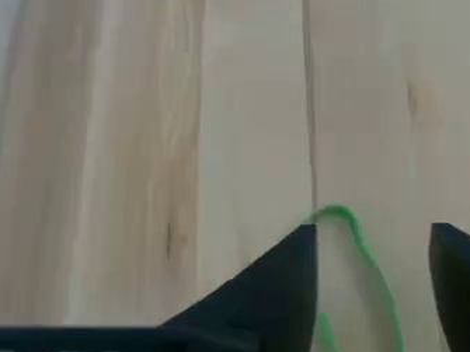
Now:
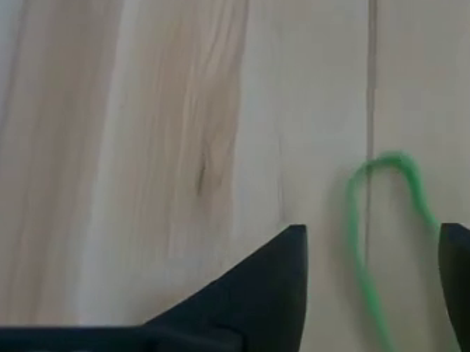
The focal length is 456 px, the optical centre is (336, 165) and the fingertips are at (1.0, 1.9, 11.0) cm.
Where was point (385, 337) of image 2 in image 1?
out of view
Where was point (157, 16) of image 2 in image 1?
[122, 103]
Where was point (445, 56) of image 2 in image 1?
[374, 117]
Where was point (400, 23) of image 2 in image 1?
[333, 91]
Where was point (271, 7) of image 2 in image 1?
[220, 87]
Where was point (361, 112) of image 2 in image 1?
[305, 172]
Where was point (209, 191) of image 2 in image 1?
[177, 251]
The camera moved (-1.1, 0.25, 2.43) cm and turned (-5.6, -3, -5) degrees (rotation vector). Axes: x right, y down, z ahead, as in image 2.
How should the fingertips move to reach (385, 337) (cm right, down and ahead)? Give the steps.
Same point in image 1: out of view, so can't triangulate
Depth by eye ~ 14.0 cm
Right of the camera = (x - centre x) * depth / focal length = (385 - 336) * 14.0 / 456 = 1.5 cm
Down from the camera = (y - centre y) * depth / focal length = (337 - 165) * 14.0 / 456 = 5.3 cm
Offset = (right, down, depth) - fingertips = (1.5, 5.3, 14.0) - (1.0, 1.9, 11.0) = (0.5, 3.4, 3.0) cm
Between the fingers? no
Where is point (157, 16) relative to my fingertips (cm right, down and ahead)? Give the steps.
Same point in image 1: (122, 103)
Lens distortion: small
Without the rotation = (122, 103) rotated by (5.6, 3, 5) degrees = (155, 41)
Shift in y = 41 - 16 = 25 px
Pixels from centre = 41 - 165 = -124 px
Depth = (focal length * move down - pixels from centre * move ahead) / shift = (456 * 0.25 - (-124) * 2.43) / 25 = (114 - (-301.32)) / 25 = 415.32 / 25 = 16.6 cm
Right of the camera = (x - centre x) * depth / focal length = (157 - 336) * 16.6 / 456 = -6.5 cm
Down from the camera = (y - centre y) * depth / focal length = (16 - 165) * 16.6 / 456 = -5.4 cm
Offset = (right, down, depth) - fingertips = (-6.5, -5.4, 16.6) - (1.0, 1.9, 11.0) = (-7.5, -7.3, 5.6) cm
Between the fingers? no
